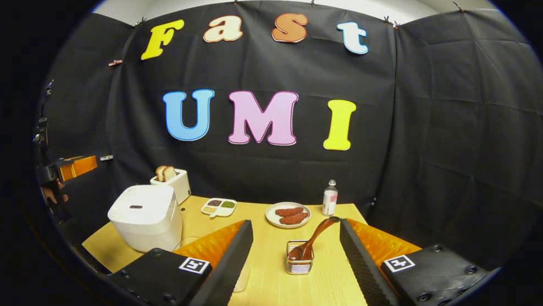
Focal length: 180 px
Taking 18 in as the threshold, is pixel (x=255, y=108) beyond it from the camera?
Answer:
Yes
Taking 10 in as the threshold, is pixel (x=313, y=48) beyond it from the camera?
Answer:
Yes
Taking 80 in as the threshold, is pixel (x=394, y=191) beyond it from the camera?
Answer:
No
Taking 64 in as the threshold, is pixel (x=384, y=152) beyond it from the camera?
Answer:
No
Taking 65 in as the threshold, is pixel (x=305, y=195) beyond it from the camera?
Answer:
No
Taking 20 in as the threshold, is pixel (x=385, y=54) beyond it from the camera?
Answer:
Yes
